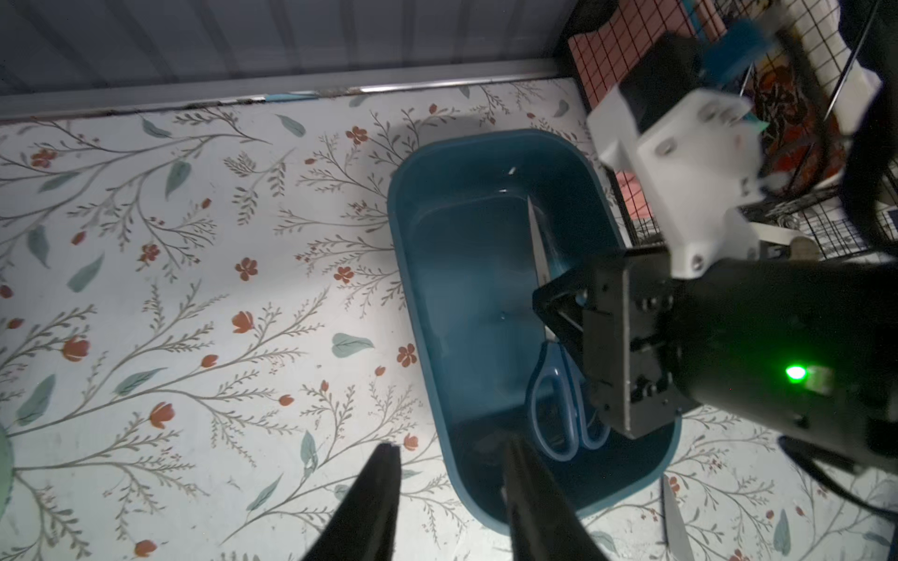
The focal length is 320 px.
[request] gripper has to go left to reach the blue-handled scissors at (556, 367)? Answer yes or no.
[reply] no
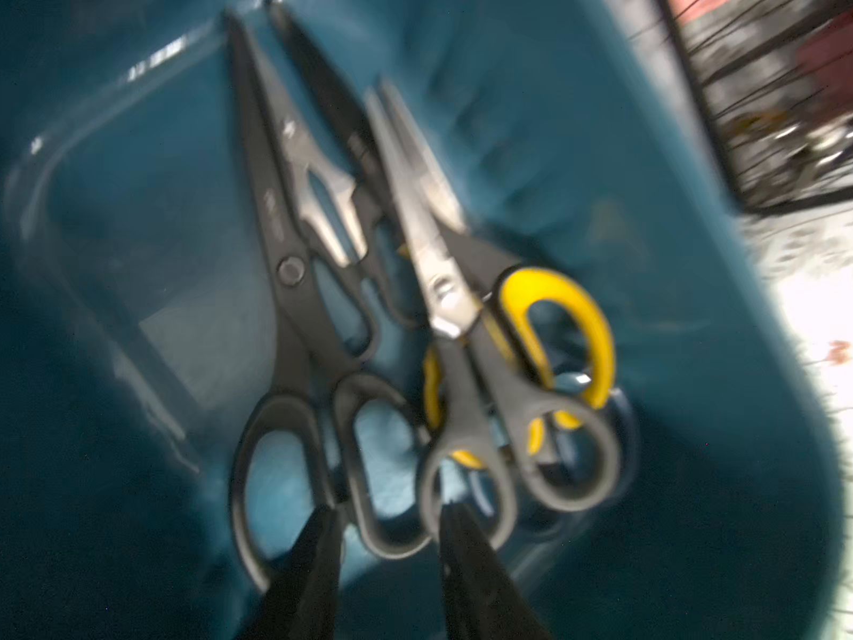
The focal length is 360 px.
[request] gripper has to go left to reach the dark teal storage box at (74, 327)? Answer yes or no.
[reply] yes
